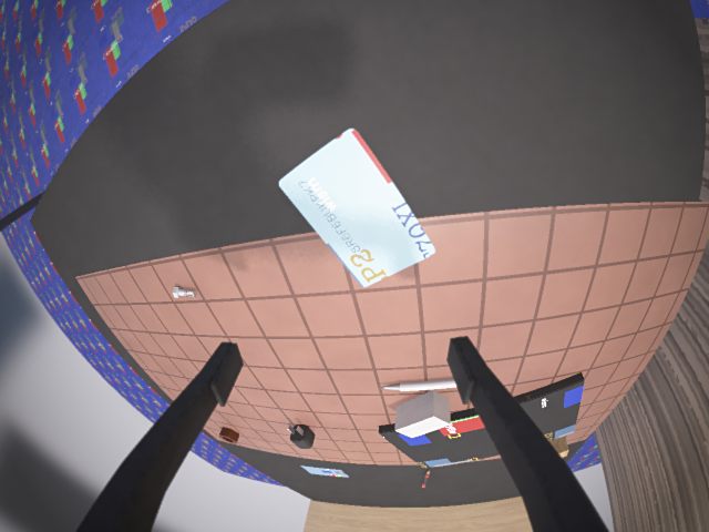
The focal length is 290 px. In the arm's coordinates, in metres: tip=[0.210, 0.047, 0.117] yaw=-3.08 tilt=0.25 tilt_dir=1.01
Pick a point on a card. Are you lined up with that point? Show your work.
Card: at (357, 210)
Going straight down, the gripper lands at: (360, 270)
Offset right in the picture ≈ -0.001 m
Offset up in the picture ≈ 0.041 m
Picture right, in the arm's axes = (cos(yaw), sin(yaw)) = (cos(-3.08), sin(-3.08)) = (-0.998, -0.062)
Picture up, in the arm's axes = (-sin(yaw), cos(yaw)) = (0.062, -0.998)
Move = offset right × picture right + offset up × picture up = -0.001 × (-0.998, -0.062) + 0.041 × (0.062, -0.998) = (0.004, -0.041) m
Target = tip + move = (0.210, 0.047) + (0.004, -0.041) = (0.214, 0.006) m
Length of the move = √(0.004² + (-0.041)²) = 0.041 m
Lined up (within 0.02 m)? 0.041 ≥ 0.02, so no
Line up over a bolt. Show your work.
Bolt: at (183, 292)
Going straight down, the gripper lands at: (360, 270)
Offset right in the picture ≈ -0.150 m
Offset up in the picture ≈ -0.028 m
Picture right, in the arm's axes = (cos(yaw), sin(yaw)) = (cos(-3.08), sin(-3.08)) = (-0.998, -0.062)
Picture up, in the arm's axes = (-sin(yaw), cos(yaw)) = (0.062, -0.998)
Move = offset right × picture right + offset up × picture up = -0.150 × (-0.998, -0.062) + (-0.028) × (0.062, -0.998) = (0.148, 0.037) m
Target = tip + move = (0.210, 0.047) + (0.148, 0.037) = (0.358, 0.084) m
Length of the move = √(0.148² + 0.037²) = 0.153 m
Lined up already (within 0.02 m)? 0.153 ≥ 0.02, so no
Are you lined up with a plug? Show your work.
Plug: at (301, 436)
Going straight down, the gripper lands at: (360, 270)
Offset right in the picture ≈ -0.078 m
Offset up in the picture ≈ -0.249 m
Picture right, in the arm's axes = (cos(yaw), sin(yaw)) = (cos(-3.08), sin(-3.08)) = (-0.998, -0.062)
Picture up, in the arm's axes = (-sin(yaw), cos(yaw)) = (0.062, -0.998)
Move = offset right × picture right + offset up × picture up = -0.078 × (-0.998, -0.062) + (-0.249) × (0.062, -0.998) = (0.062, 0.253) m
Target = tip + move = (0.210, 0.047) + (0.062, 0.253) = (0.272, 0.300) m
Length of the move = √(0.062² + 0.253²) = 0.260 m
Lined up (within 0.02 m)? 0.260 ≥ 0.02, so no
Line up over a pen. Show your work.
Pen: at (422, 385)
Going straight down, the gripper lands at: (360, 270)
Offset right in the picture ≈ 0.053 m
Offset up in the picture ≈ -0.116 m
Picture right, in the arm's axes = (cos(yaw), sin(yaw)) = (cos(-3.08), sin(-3.08)) = (-0.998, -0.062)
Picture up, in the arm's axes = (-sin(yaw), cos(yaw)) = (0.062, -0.998)
Move = offset right × picture right + offset up × picture up = 0.053 × (-0.998, -0.062) + (-0.116) × (0.062, -0.998) = (-0.060, 0.112) m
Target = tip + move = (0.210, 0.047) + (-0.060, 0.112) = (0.150, 0.159) m
Length of the move = √((-0.060)² + 0.112²) = 0.127 m
Lined up already (within 0.02 m)? 0.127 ≥ 0.02, so no
